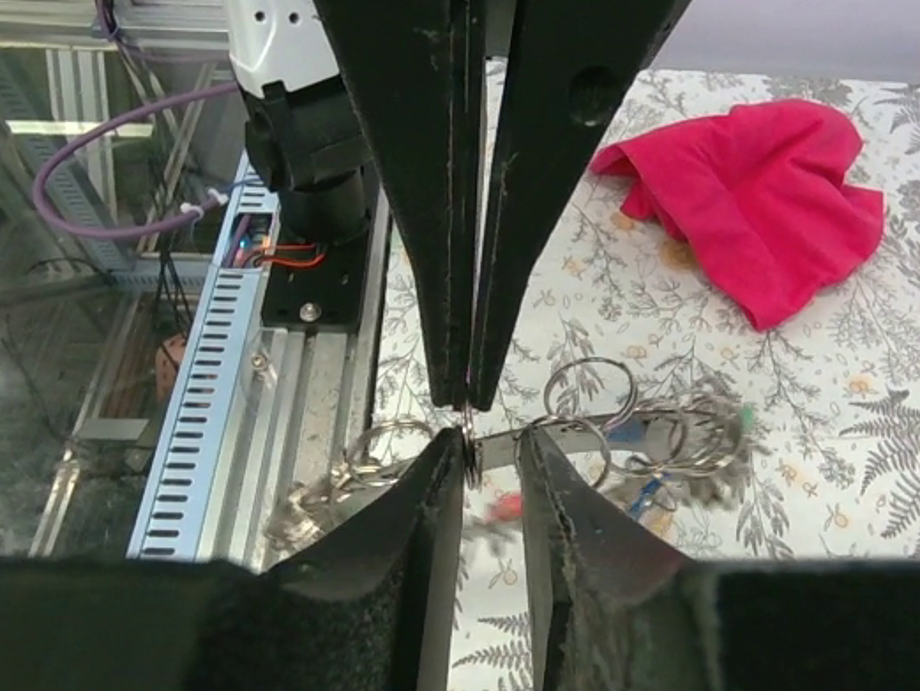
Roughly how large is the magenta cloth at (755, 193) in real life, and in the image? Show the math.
Physical size ≈ 15.4 cm
Endpoints: (703, 119), (821, 287)
Size in pixels = sqrt((821 - 703)^2 + (287 - 119)^2) = 205 px
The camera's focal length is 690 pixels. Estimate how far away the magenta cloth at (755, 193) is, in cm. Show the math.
Depth = focal length * physical size / size in pixels = 690 * 15.4 / 205 = 51.8 cm
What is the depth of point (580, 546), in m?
0.08
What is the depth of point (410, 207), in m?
0.11
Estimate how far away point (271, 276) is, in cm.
50.6
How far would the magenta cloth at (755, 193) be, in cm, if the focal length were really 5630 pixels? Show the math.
Depth = focal length * physical size / size in pixels = 5630 * 15.4 / 205 = 422.9 cm
